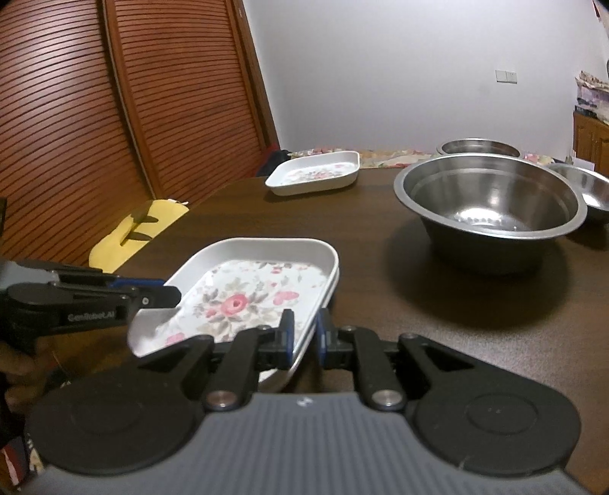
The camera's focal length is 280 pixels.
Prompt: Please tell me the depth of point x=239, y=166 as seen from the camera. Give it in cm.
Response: 122cm

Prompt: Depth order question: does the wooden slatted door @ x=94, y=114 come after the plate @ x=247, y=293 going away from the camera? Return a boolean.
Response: true

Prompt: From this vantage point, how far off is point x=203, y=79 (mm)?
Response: 944mm

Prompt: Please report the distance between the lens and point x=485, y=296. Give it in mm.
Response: 164mm

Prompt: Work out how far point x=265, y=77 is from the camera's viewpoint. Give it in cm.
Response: 202cm

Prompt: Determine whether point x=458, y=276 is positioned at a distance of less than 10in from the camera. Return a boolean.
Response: true

